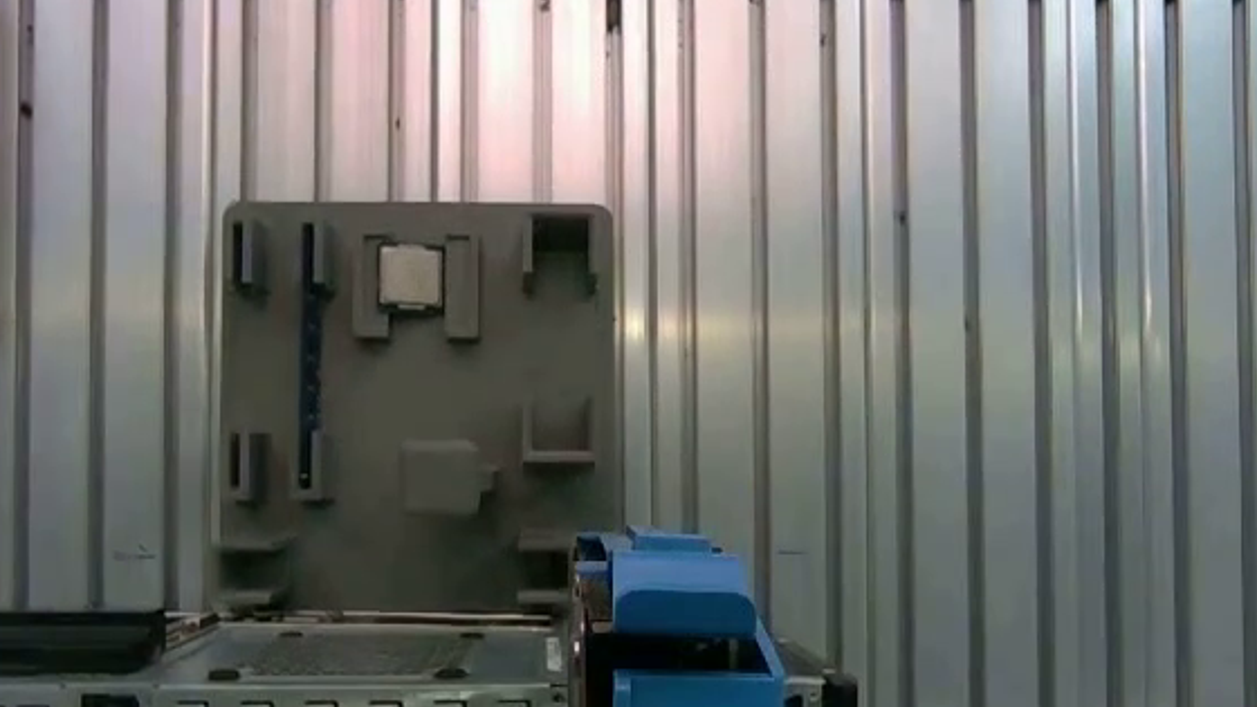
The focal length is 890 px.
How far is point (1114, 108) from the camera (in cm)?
50.4
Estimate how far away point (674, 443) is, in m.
0.489
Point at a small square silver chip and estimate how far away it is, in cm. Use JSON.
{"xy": [411, 272], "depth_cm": 46.7}
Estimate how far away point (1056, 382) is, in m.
0.499
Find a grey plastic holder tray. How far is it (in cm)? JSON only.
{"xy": [418, 452], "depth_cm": 33.7}
